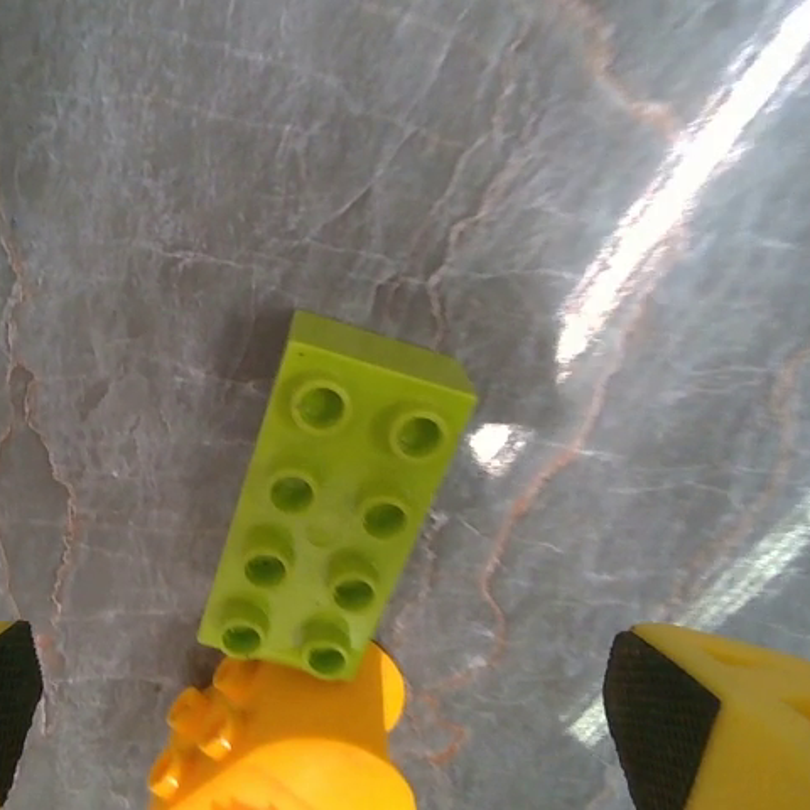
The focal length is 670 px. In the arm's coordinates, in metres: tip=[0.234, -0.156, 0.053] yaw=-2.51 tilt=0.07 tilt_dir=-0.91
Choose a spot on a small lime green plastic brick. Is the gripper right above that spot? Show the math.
Small lime green plastic brick: at (368, 412)
Going straight down, the gripper lands at: (323, 551)
Offset right in the picture ≈ 0.008 m
Offset up in the picture ≈ 0.026 m
Picture right, in the arm's axes = (cos(yaw), sin(yaw)) = (cos(-2.51), sin(-2.51)) = (-0.807, -0.590)
Picture up, in the arm's axes = (-sin(yaw), cos(yaw)) = (0.590, -0.807)
Move = offset right × picture right + offset up × picture up = 0.008 × (-0.807, -0.590) + 0.026 × (0.590, -0.807) = (0.009, -0.026) m
Target = tip + move = (0.234, -0.156) + (0.009, -0.026) = (0.243, -0.182) m
Length of the move = √(0.009² + (-0.026)²) = 0.028 m
Lined up (within 0.02 m)? 0.028 ≥ 0.02, so no
